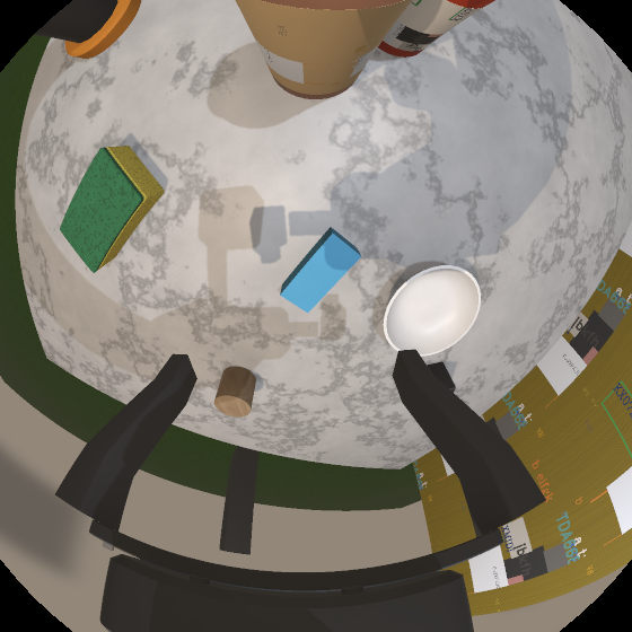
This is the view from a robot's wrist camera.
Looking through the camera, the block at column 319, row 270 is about 8 inches away.
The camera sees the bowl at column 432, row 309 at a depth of 10 inches.
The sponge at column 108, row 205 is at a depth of 5 inches.
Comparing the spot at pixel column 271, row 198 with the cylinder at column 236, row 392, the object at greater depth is the cylinder at column 236, row 392.
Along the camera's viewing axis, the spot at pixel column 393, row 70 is 5 inches out.
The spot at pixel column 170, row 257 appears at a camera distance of 8 inches.
